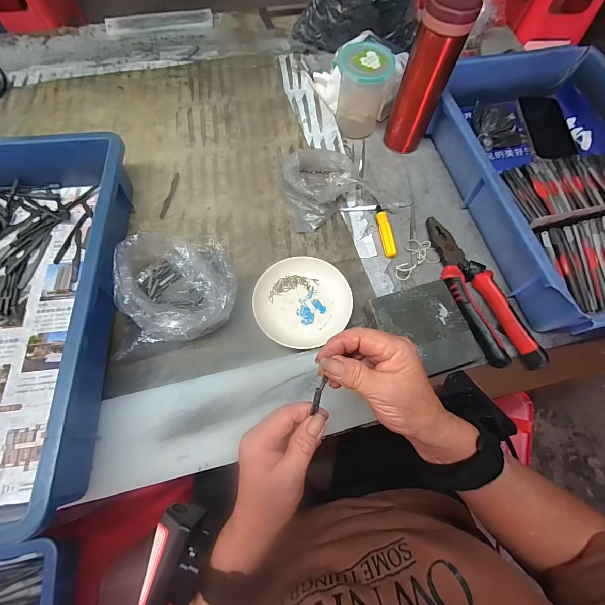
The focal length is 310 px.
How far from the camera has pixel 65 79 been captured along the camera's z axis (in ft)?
1.766

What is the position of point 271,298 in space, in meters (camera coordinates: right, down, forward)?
(-0.039, -0.006, 0.394)

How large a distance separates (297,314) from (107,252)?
0.737ft

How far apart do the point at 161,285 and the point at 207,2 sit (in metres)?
2.287

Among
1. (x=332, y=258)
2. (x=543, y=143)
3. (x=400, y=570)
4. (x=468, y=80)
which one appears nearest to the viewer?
(x=400, y=570)

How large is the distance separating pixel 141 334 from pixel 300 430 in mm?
209

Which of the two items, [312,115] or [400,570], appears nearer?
[400,570]

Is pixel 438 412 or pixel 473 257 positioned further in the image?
pixel 473 257

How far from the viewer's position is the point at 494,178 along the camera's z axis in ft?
1.292

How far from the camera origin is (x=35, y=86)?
1.719 feet

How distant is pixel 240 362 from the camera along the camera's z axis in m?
0.365

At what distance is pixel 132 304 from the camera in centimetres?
33.3

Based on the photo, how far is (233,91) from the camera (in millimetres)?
547

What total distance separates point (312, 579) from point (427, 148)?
582 mm

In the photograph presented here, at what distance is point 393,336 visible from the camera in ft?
0.805

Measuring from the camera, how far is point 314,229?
0.443m

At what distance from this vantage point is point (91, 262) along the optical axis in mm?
320

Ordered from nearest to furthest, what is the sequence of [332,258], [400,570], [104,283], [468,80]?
[400,570], [104,283], [332,258], [468,80]

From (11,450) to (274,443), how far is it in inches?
11.01

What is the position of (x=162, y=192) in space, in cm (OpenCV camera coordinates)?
(-20.5, -16.1, 45.9)

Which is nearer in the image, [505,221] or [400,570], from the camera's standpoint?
[400,570]

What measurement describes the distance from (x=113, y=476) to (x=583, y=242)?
58.0 cm

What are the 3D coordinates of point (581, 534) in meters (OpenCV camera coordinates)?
(0.217, 0.180, 0.242)
